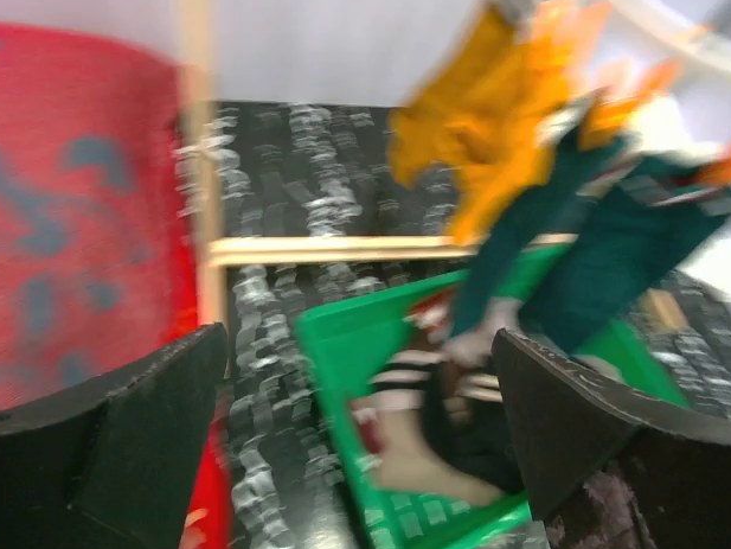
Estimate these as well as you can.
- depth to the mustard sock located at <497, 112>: 13.4 in
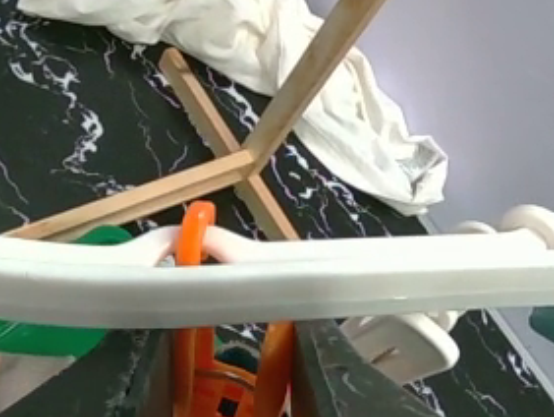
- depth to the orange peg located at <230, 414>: 5.5 in
